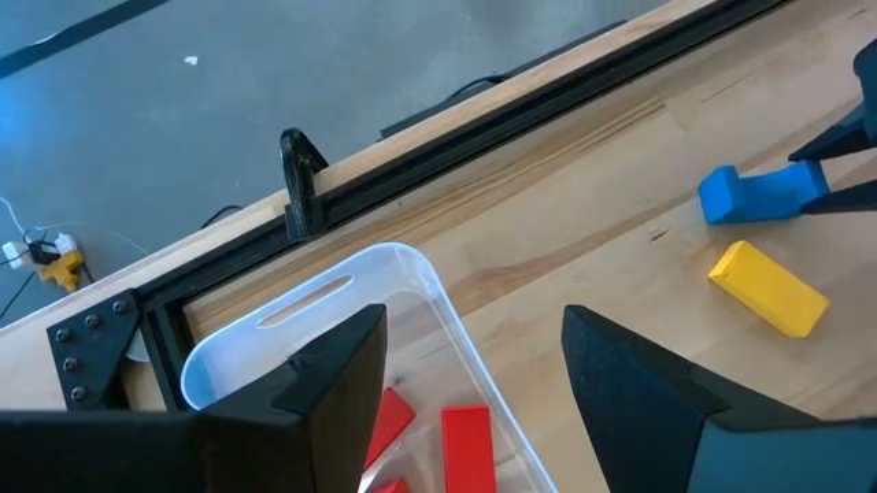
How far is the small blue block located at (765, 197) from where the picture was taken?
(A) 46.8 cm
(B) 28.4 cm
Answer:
B
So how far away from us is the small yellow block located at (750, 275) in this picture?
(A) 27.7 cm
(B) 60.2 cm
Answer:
A
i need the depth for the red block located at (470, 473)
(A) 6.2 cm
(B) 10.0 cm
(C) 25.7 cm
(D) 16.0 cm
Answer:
C
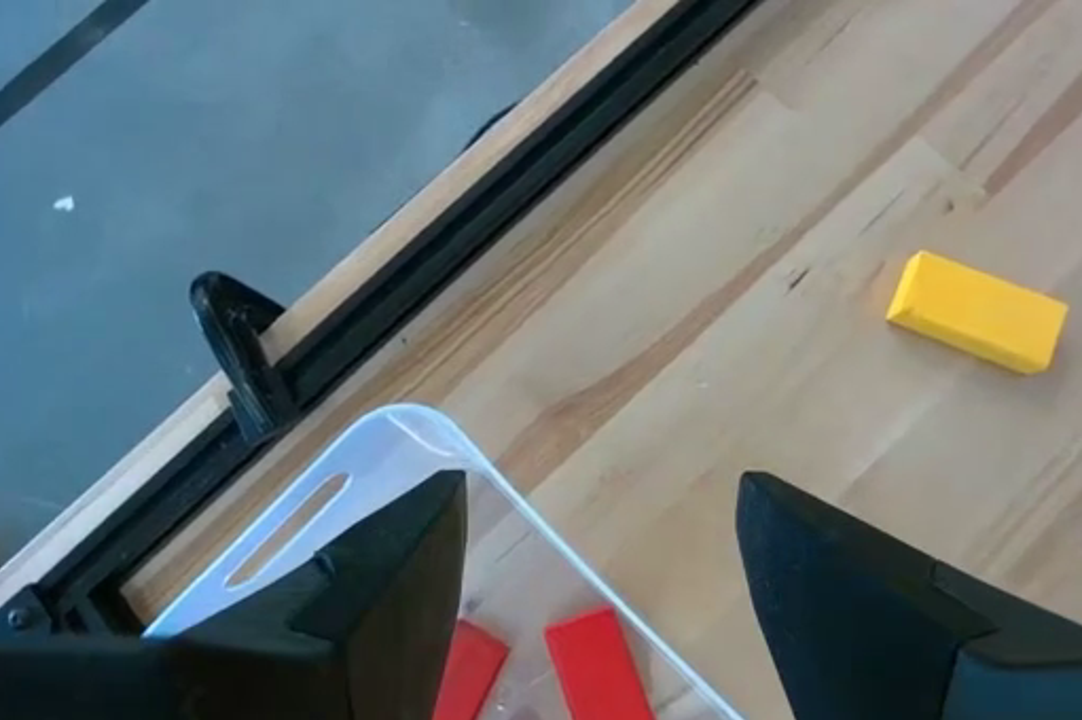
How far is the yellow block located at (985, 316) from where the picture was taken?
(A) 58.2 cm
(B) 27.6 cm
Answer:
B
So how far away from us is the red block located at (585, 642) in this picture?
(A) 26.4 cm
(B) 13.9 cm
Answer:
A
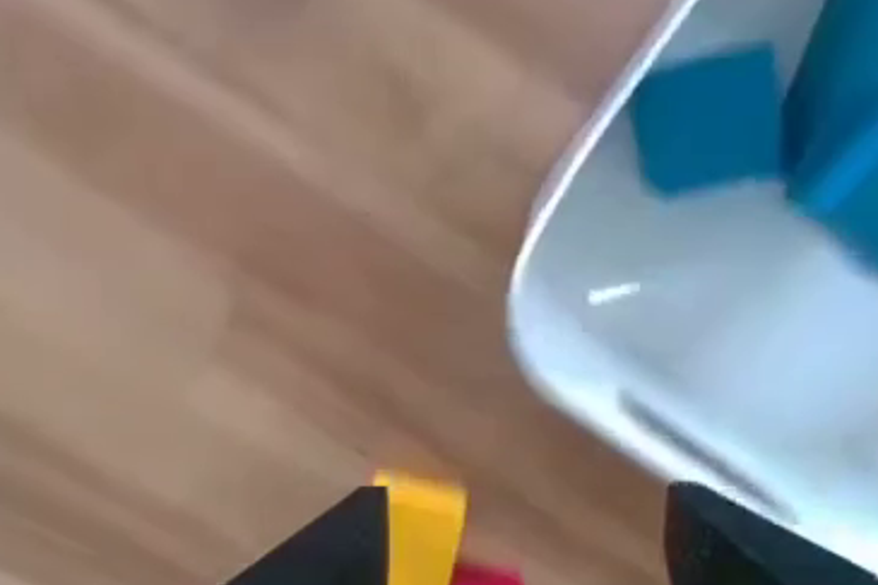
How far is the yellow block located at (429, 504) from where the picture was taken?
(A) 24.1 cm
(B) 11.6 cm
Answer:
A
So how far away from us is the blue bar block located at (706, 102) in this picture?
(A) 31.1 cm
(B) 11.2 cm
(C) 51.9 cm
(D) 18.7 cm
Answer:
D
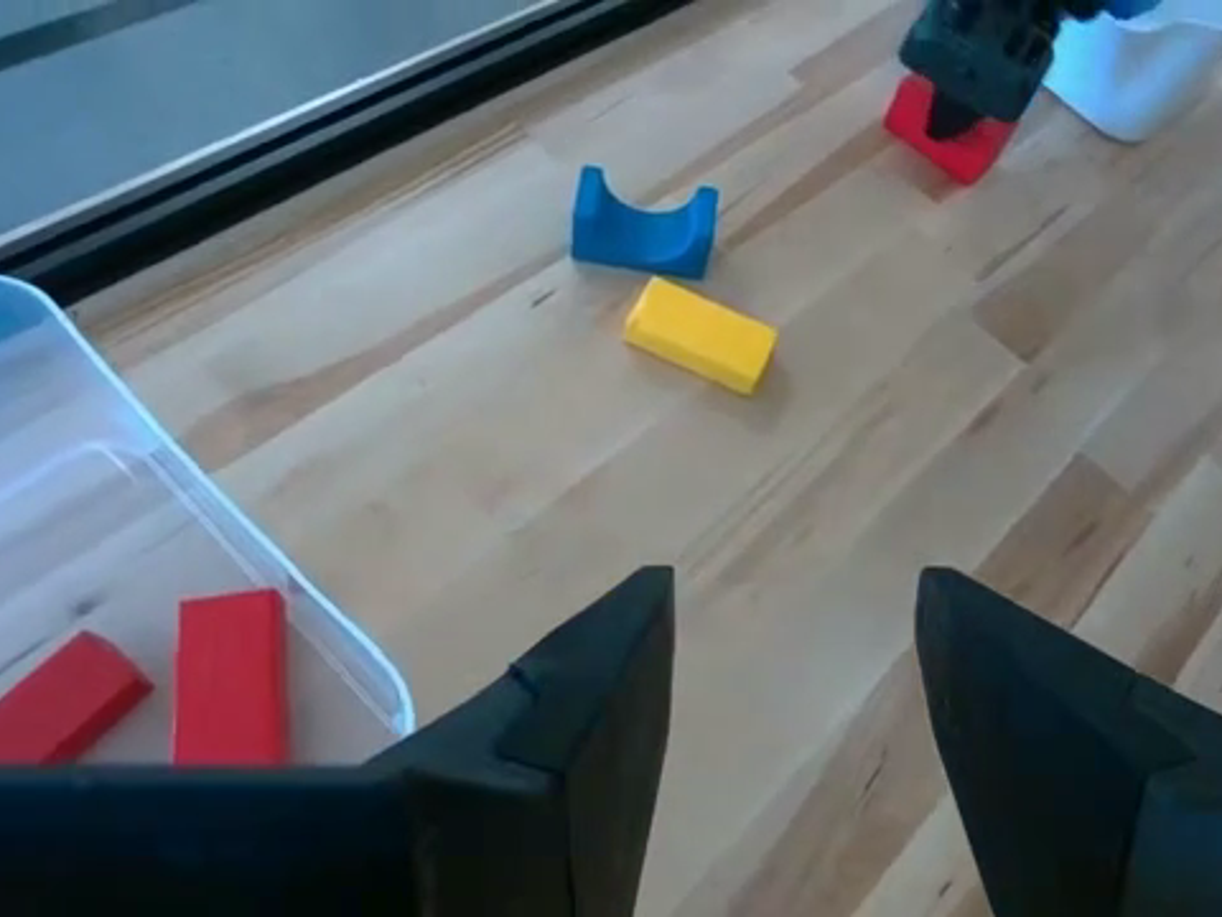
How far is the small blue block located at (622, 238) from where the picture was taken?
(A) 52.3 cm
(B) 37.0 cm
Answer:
B
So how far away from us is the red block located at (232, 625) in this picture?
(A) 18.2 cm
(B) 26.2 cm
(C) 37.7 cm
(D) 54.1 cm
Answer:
B
